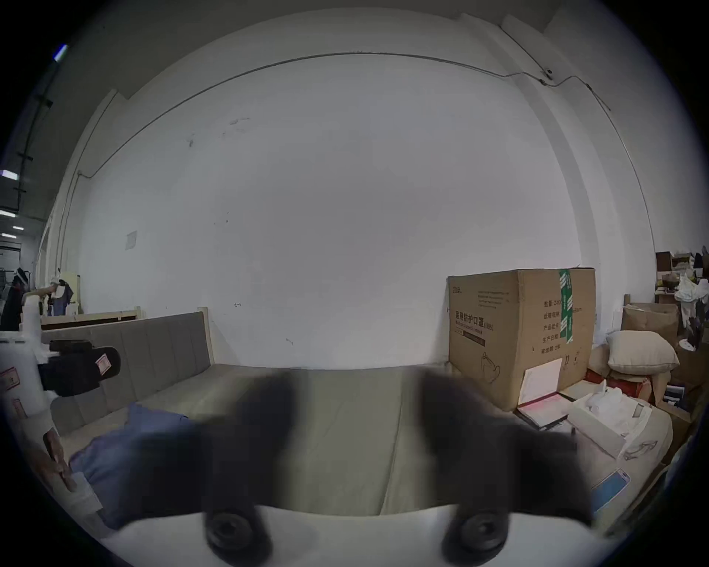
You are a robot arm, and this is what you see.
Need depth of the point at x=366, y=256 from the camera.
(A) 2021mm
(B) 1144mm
(B) 1144mm
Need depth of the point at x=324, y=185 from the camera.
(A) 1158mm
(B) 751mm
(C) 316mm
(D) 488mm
(A) 1158mm
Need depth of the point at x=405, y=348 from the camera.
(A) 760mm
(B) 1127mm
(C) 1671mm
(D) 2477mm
(B) 1127mm
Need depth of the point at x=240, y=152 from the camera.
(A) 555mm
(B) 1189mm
(B) 1189mm
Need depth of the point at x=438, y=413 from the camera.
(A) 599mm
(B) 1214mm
(A) 599mm
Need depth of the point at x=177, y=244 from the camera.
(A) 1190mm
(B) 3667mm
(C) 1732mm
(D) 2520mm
(A) 1190mm
